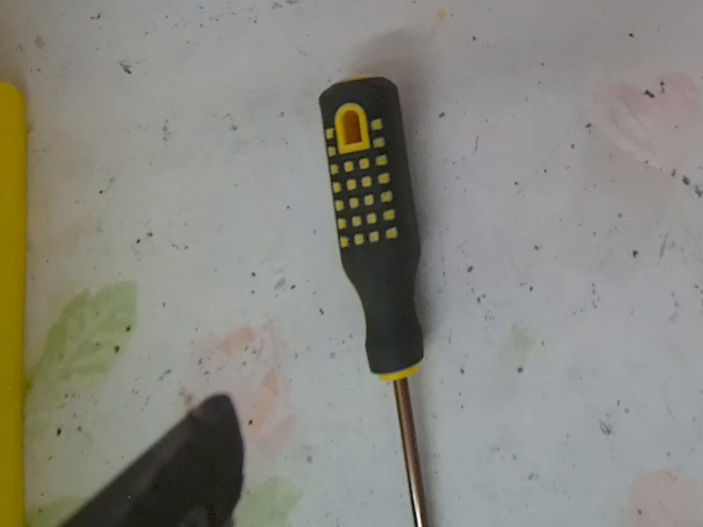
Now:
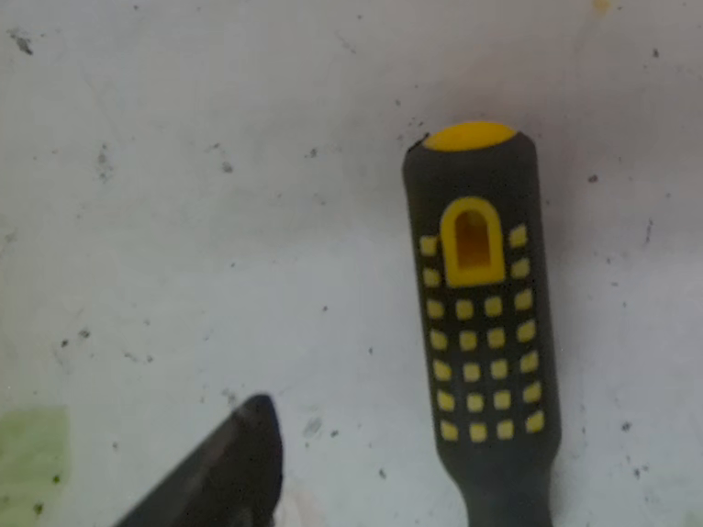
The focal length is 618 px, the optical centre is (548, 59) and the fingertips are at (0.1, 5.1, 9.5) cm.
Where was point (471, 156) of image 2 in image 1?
[352, 84]
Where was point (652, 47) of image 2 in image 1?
[471, 35]
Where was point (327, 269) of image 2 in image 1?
[289, 183]
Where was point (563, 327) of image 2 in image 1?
[426, 203]
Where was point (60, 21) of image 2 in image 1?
[146, 54]
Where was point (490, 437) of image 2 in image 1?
[365, 241]
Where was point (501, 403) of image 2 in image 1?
[371, 220]
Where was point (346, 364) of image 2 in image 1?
[300, 241]
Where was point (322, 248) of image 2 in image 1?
[286, 170]
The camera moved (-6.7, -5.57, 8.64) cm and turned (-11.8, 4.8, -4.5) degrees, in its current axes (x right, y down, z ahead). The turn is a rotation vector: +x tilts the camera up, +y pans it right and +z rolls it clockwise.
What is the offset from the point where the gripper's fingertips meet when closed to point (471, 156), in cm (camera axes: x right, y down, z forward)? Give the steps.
In image 1: (352, 84)
Lens distortion: small
Corrected for the turn = (352, 84) rotated by (11.8, -4.8, 4.5) degrees = (293, -64)
Shift in y = -64 - 156 = -220 px
Pixels from centre = -64 - 59 = -123 px
Depth = (focal length * move down - pixels from centre * move ahead) / shift = (618 * (-5.57) - (-123) * 8.64) / (-220) = (-3442.26 - (-1062.72)) / (-220) = -2379.54 / (-220) = 10.8 cm
Right of the camera = (x - centre x) * depth / focal length = (471 - 548) * 10.8 / 618 = -1.3 cm
Down from the camera = (y - centre y) * depth / focal length = (156 - 59) * 10.8 / 618 = 1.7 cm
Offset = (right, down, depth) - fingertips = (-1.3, 1.7, 10.8) - (0.1, 5.1, 9.5) = (-1.4, -3.4, 1.3) cm
Between the fingers? no
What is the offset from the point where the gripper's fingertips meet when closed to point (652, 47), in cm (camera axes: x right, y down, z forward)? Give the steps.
In image 1: (471, 35)
Lens distortion: small
Corrected for the turn = (471, 35) rotated by (11.8, -4.8, 4.5) degrees = (422, -105)
Shift in x = 422 - 652 = -230 px
Pixels from centre = 422 - 548 = -126 px
Depth = (focal length * move right - pixels from centre * move ahead) / shift = (618 * (-6.7) - (-126) * 8.64) / (-230) = (-4140.6 - (-1088.64)) / (-230) = -3051.96 / (-230) = 13.3 cm
Right of the camera = (x - centre x) * depth / focal length = (652 - 548) * 13.3 / 618 = 2.2 cm
Down from the camera = (y - centre y) * depth / focal length = (47 - 59) * 13.3 / 618 = -0.3 cm
Offset = (right, down, depth) - fingertips = (2.2, -0.3, 13.3) - (0.1, 5.1, 9.5) = (2.1, -5.4, 3.8) cm
Between the fingers? no
